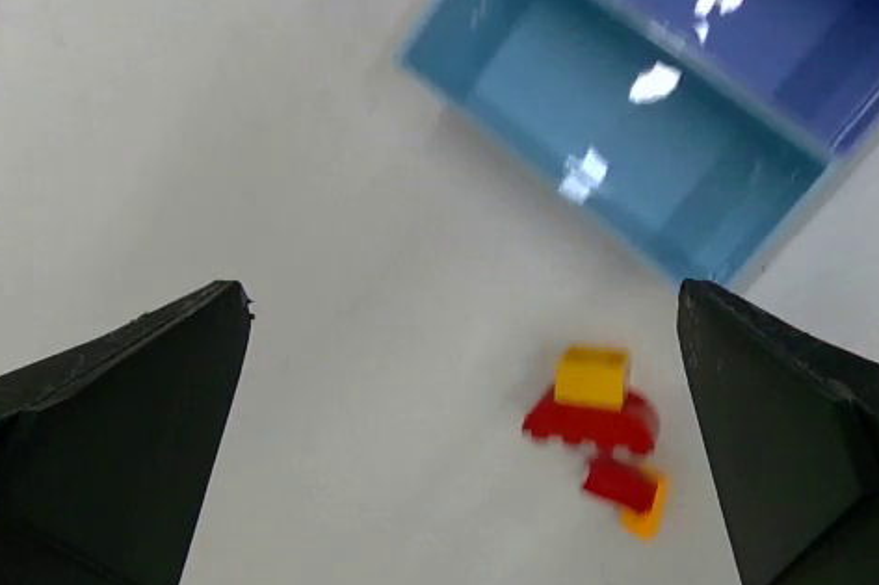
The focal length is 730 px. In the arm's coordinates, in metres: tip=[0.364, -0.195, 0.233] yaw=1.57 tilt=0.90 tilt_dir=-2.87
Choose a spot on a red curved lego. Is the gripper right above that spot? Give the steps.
Red curved lego: at (630, 428)
Spot straight below the gripper: (621, 231)
Gap right in the picture ≈ 0.008 m
Gap up in the picture ≈ -0.089 m
Picture right, in the arm's axes = (cos(yaw), sin(yaw)) = (cos(1.57), sin(1.57)) = (0.001, 1.000)
Picture up, in the arm's axes = (-sin(yaw), cos(yaw)) = (-1.000, 0.001)
Move = gap right × picture right + gap up × picture up = 0.008 × (0.001, 1.000) + (-0.089) × (-1.000, 0.001) = (0.089, 0.008) m
Target = tip + move = (0.364, -0.195) + (0.089, 0.008) = (0.453, -0.187) m
Distance to move = √(0.089² + 0.008²) = 0.089 m
Lined up (within 0.02 m)? 0.089 ≥ 0.02, so no
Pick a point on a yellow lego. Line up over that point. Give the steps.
Yellow lego: at (593, 374)
Spot straight below the gripper: (621, 231)
Gap right in the picture ≈ -0.009 m
Gap up in the picture ≈ -0.064 m
Picture right, in the arm's axes = (cos(yaw), sin(yaw)) = (cos(1.57), sin(1.57)) = (0.001, 1.000)
Picture up, in the arm's axes = (-sin(yaw), cos(yaw)) = (-1.000, 0.001)
Move = gap right × picture right + gap up × picture up = -0.009 × (0.001, 1.000) + (-0.064) × (-1.000, 0.001) = (0.064, -0.009) m
Target = tip + move = (0.364, -0.195) + (0.064, -0.009) = (0.428, -0.204) m
Distance to move = √(0.064² + (-0.009)²) = 0.065 m
Lined up before moving (within 0.02 m)? 0.065 ≥ 0.02, so no
